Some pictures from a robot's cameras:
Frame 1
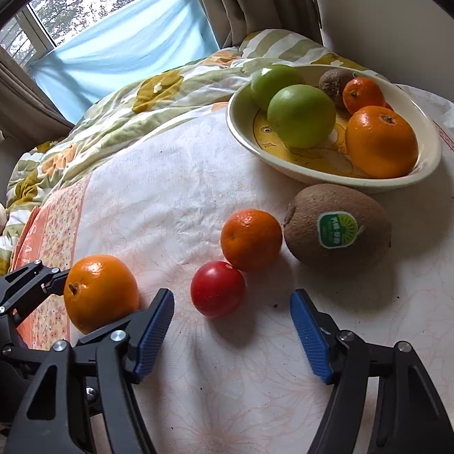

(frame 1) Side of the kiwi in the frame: right.
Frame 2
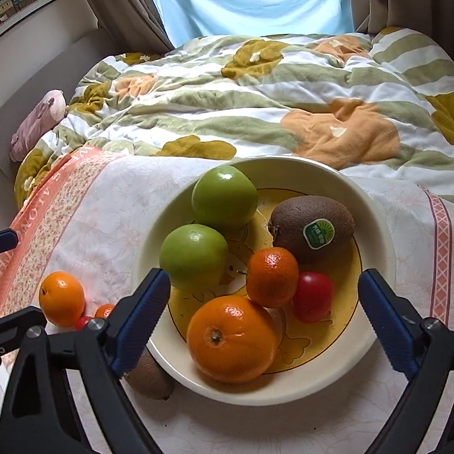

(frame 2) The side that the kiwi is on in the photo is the right.
